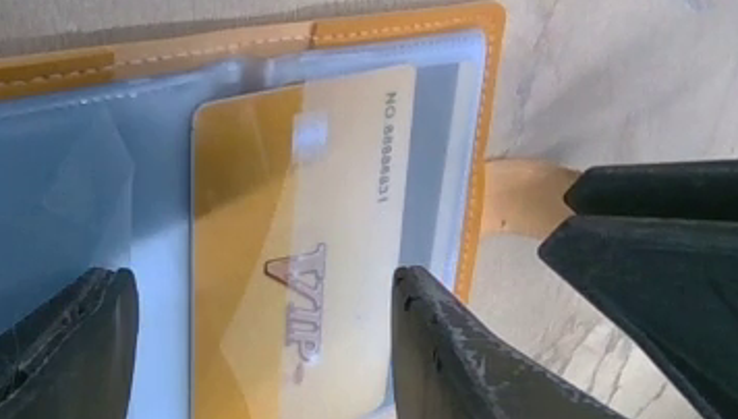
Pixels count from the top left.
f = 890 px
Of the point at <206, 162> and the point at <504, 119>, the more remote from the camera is the point at <504, 119>.
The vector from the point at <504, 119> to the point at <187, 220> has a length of 9.7 centimetres.
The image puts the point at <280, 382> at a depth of 19.8 centimetres.
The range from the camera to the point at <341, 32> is 17.7 centimetres.
